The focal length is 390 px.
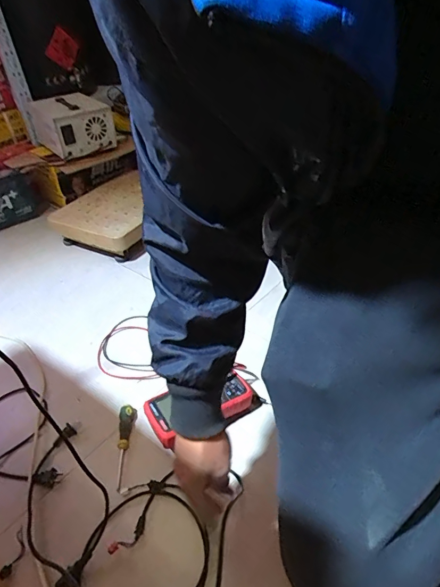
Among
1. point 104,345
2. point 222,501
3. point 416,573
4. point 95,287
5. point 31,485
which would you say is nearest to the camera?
point 416,573

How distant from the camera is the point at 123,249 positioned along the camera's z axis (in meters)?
1.129

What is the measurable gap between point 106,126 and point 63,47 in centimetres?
34.8

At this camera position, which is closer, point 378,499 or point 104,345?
point 378,499

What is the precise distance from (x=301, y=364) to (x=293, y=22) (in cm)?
23.9

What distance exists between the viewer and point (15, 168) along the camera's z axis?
1.290 m

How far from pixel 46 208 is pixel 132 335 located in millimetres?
772

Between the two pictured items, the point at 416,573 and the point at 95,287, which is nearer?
the point at 416,573

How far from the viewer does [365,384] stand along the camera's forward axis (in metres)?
0.300

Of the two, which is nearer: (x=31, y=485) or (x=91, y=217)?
(x=31, y=485)

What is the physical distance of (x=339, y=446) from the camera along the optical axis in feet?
0.967

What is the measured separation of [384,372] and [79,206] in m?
1.155

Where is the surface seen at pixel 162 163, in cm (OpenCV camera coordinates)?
(-4.6, -10.3, 31.1)

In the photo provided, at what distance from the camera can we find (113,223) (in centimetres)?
114.1

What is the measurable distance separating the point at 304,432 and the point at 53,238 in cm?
116.6

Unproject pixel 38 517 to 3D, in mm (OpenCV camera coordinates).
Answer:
(-285, 352, 608)

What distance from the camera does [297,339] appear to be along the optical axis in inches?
13.40

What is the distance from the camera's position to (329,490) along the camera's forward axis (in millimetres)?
287

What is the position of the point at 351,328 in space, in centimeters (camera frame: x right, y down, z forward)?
(10.6, 2.8, 31.8)

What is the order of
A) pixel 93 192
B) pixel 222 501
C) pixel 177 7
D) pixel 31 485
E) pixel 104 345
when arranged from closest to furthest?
pixel 177 7 → pixel 222 501 → pixel 31 485 → pixel 104 345 → pixel 93 192

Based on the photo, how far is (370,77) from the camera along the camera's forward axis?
0.670 ft

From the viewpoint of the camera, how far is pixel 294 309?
358 mm

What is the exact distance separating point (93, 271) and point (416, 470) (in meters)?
1.008
